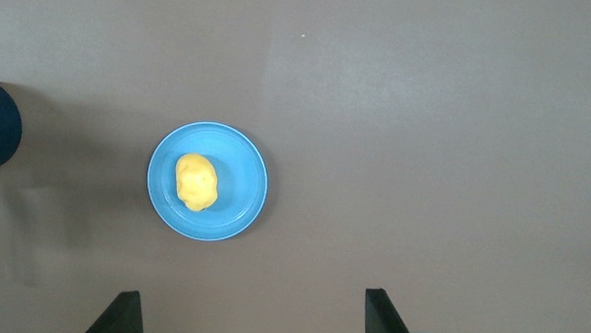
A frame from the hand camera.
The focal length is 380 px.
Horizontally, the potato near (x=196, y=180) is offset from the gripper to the left.
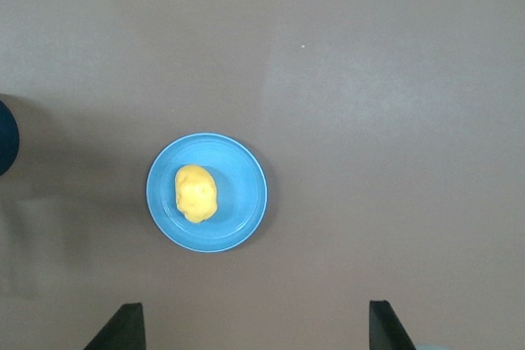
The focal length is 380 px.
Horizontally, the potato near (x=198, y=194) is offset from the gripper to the left.
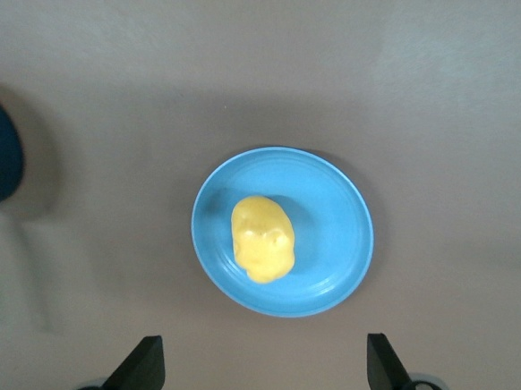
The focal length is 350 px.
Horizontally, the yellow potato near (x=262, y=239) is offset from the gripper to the left.
